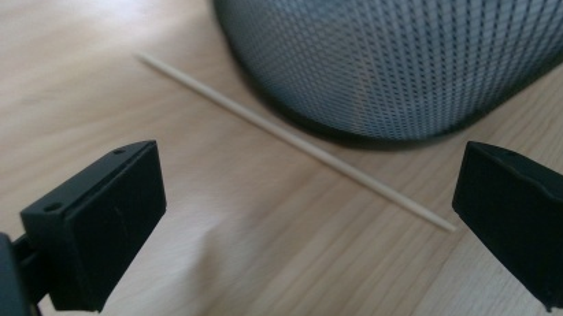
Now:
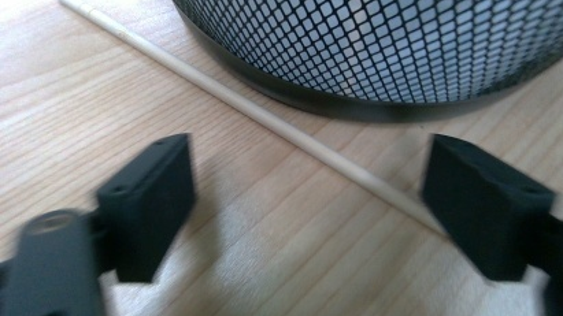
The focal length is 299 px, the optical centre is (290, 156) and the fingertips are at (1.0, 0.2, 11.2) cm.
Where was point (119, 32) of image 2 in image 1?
[187, 81]
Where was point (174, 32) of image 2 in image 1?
[231, 80]
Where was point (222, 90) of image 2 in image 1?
[268, 125]
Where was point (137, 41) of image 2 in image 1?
[201, 88]
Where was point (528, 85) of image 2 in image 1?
[470, 128]
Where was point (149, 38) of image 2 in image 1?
[212, 85]
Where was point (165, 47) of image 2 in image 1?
[223, 91]
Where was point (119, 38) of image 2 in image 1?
[185, 85]
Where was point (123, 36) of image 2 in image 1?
[190, 84]
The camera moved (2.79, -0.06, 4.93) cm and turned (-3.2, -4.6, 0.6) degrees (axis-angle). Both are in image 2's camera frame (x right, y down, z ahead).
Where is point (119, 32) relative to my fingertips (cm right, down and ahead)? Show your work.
Match in image 1: (187, 81)
Lens distortion: small
Corrected for the turn = (187, 81) rotated by (3.2, 4.6, -0.6) degrees = (211, 66)
Shift in x = 211 - 119 = 92 px
Pixels from centre = 211 - 290 = -79 px
Depth = (focal length × move right - pixels from centre × move ahead) / shift = (299 × 2.79 - (-79) × 4.93) / 92 = (834.21 - (-389.47)) / 92 = 1223.68 / 92 = 13.3 cm
Right of the camera = (x - centre x) × depth / focal length = (119 - 290) × 13.3 / 299 = -7.6 cm
Down from the camera = (y - centre y) × depth / focal length = (32 - 156) × 13.3 / 299 = -5.5 cm
Offset = (right, down, depth) - fingertips = (-7.6, -5.5, 13.3) - (1.0, 0.2, 11.2) = (-8.6, -5.7, 2.1) cm
Between the fingers? no
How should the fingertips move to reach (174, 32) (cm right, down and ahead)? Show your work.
Match in image 1: (231, 80)
Lens distortion: small
Corrected for the turn = (231, 80) rotated by (3.2, 4.6, -0.6) degrees = (254, 64)
Shift in x = 254 - 174 = 80 px
Pixels from centre = 254 - 290 = -36 px
Depth = (focal length × move right - pixels from centre × move ahead) / shift = (299 × 2.79 - (-36) × 4.93) / 80 = (834.21 - (-177.48)) / 80 = 1011.69 / 80 = 12.6 cm
Right of the camera = (x - centre x) × depth / focal length = (174 - 290) × 12.6 / 299 = -4.9 cm
Down from the camera = (y - centre y) × depth / focal length = (32 - 156) × 12.6 / 299 = -5.2 cm
Offset = (right, down, depth) - fingertips = (-4.9, -5.2, 12.6) - (1.0, 0.2, 11.2) = (-5.9, -5.4, 1.4) cm
Between the fingers? no
